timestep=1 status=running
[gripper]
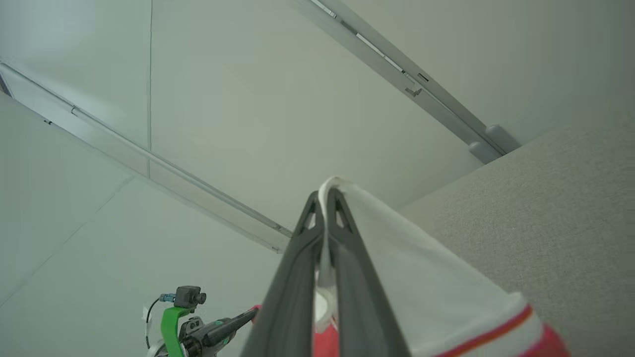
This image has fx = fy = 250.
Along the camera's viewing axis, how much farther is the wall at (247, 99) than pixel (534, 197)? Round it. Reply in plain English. It's 46 cm deeper.
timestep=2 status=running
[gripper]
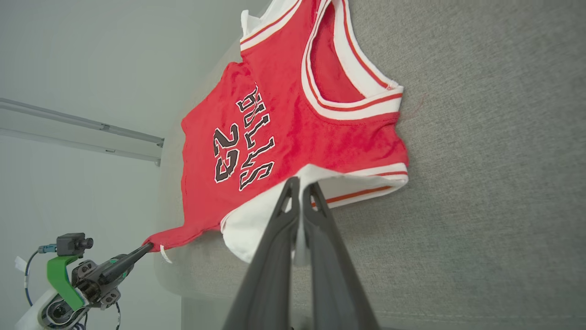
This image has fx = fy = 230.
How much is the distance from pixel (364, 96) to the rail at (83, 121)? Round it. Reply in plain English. Around 116 cm.
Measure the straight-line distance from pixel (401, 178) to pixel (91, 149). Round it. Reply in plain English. I get 121 cm.
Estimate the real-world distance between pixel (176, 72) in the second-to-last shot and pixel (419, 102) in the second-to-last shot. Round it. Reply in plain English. About 74 cm apart.
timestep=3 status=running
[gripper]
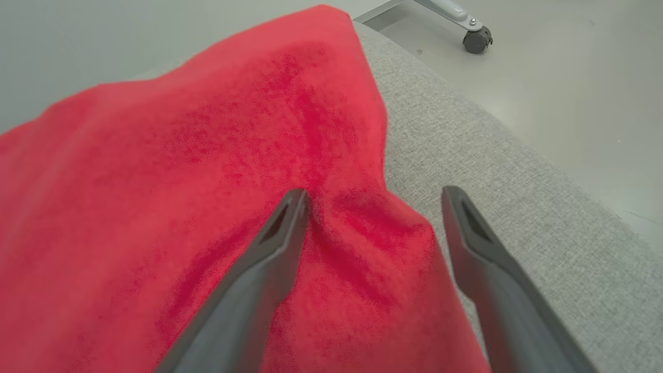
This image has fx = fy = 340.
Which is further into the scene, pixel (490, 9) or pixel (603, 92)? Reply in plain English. Pixel (490, 9).
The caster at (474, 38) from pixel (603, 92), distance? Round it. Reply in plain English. About 31 cm, straight-line.
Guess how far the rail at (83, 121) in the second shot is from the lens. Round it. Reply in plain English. I'd estimate 90 cm.
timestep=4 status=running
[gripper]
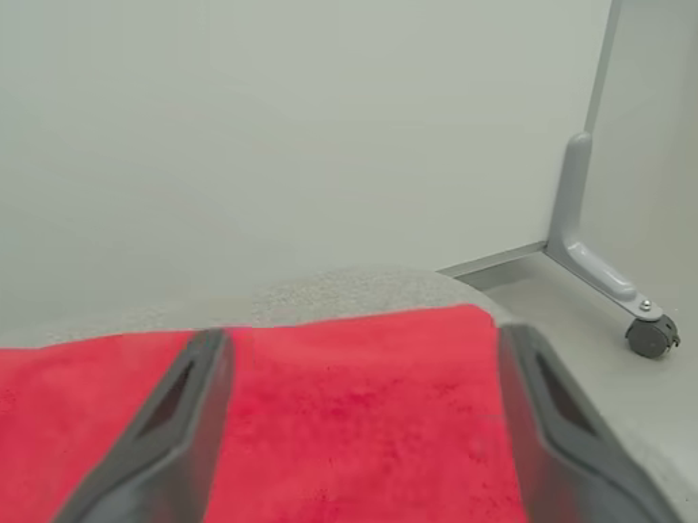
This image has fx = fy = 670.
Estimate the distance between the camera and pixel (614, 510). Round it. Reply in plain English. Maybe 7 cm.
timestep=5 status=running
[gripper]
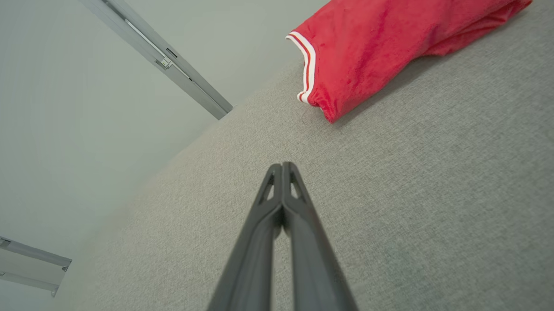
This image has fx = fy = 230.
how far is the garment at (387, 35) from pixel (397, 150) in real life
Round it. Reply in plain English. Straight line: 10 cm.
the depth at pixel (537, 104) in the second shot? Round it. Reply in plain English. Pixel (537, 104) in the second shot sits about 13 cm away.
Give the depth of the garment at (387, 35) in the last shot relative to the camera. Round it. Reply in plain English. Roughly 20 cm from the viewpoint.
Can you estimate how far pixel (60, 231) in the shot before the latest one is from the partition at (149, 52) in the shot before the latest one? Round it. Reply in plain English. It's about 18 cm.
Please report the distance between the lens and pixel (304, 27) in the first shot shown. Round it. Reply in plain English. Roughly 60 cm.
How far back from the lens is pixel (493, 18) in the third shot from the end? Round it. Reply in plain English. Maybe 82 cm.
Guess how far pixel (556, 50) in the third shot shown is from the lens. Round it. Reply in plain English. That's 76 cm.
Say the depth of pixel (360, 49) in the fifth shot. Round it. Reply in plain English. Somewhere near 20 cm.
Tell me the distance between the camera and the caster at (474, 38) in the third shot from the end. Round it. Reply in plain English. It's about 74 cm away.
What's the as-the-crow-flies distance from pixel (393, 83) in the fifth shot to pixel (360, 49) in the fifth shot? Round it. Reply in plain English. Close to 5 cm.
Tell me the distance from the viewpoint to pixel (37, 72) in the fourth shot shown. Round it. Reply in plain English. It's 54 cm away.
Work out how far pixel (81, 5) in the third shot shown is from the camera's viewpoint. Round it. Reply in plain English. Approximately 43 cm.
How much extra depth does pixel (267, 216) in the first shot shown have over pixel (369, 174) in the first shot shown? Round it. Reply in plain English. About 29 cm.
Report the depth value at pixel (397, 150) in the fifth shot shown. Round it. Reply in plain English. Looks like 18 cm.
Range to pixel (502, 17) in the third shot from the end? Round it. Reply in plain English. Around 82 cm.
